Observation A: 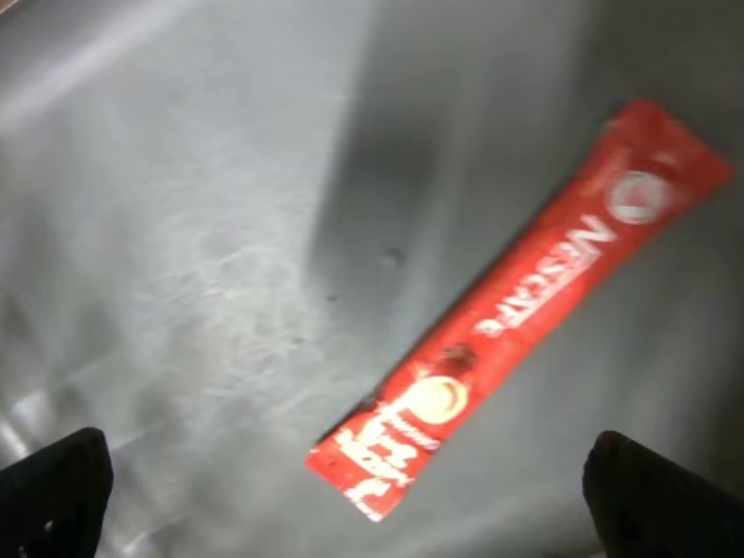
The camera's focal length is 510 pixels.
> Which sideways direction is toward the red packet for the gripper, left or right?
Right.
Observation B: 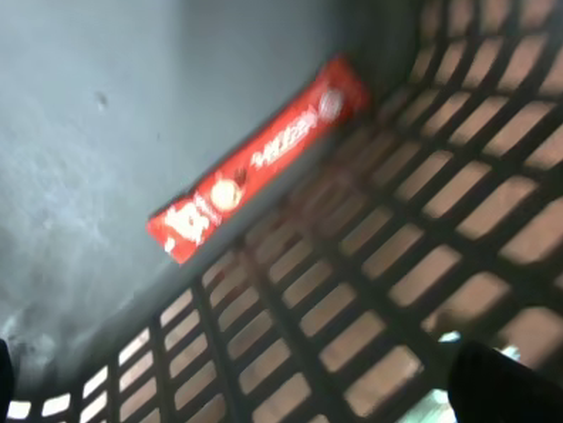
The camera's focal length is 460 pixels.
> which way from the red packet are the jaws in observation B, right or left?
Right.
